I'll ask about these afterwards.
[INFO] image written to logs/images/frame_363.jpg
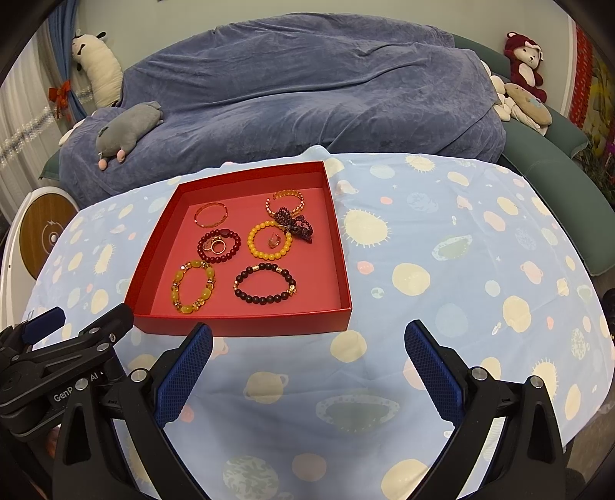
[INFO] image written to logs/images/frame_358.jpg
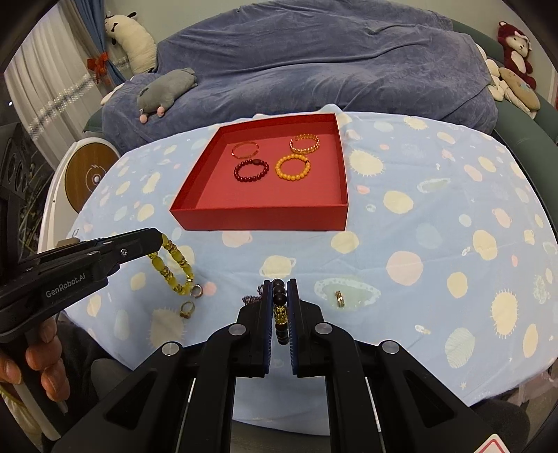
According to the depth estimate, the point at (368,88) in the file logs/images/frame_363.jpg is 91.5 centimeters from the camera.
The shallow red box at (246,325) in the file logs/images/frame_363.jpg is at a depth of 20.2 centimeters.
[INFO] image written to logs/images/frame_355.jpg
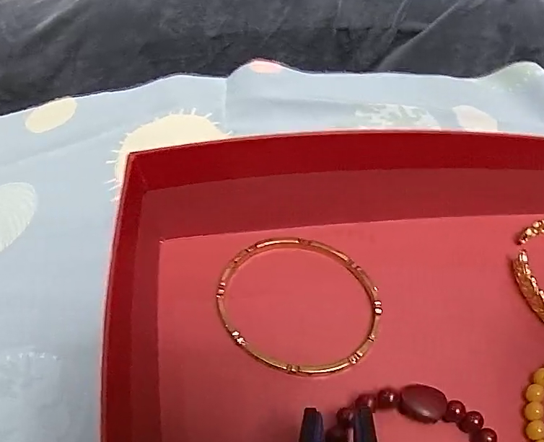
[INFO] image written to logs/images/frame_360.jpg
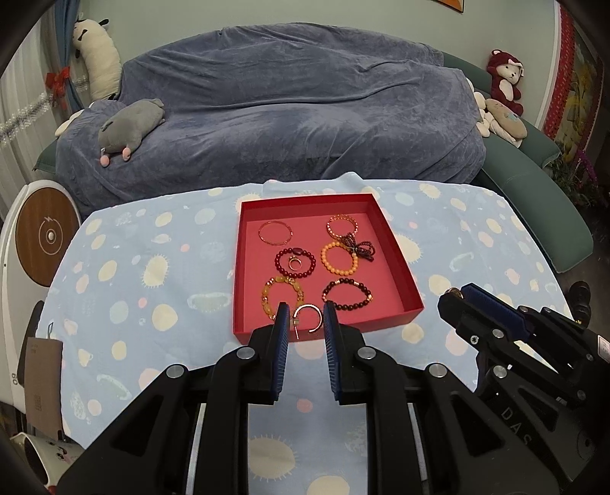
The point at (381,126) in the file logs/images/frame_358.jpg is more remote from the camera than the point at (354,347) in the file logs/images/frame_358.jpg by 32.7 centimeters.
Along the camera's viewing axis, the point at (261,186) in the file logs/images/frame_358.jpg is 34.2 centimeters out.
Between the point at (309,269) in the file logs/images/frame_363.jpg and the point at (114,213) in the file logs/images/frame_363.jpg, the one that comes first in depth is the point at (309,269) in the file logs/images/frame_363.jpg.
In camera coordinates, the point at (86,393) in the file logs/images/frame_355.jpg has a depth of 14.1 centimeters.
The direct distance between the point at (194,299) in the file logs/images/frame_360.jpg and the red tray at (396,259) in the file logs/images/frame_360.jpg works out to 31.6 centimeters.
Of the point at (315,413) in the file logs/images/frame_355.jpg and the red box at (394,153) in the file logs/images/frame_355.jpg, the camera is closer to the point at (315,413) in the file logs/images/frame_355.jpg.
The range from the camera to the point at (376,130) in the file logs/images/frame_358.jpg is 38.6 centimeters.
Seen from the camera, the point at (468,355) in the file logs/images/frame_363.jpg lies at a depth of 19.1 centimeters.
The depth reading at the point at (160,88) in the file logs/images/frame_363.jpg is 94.2 centimeters.
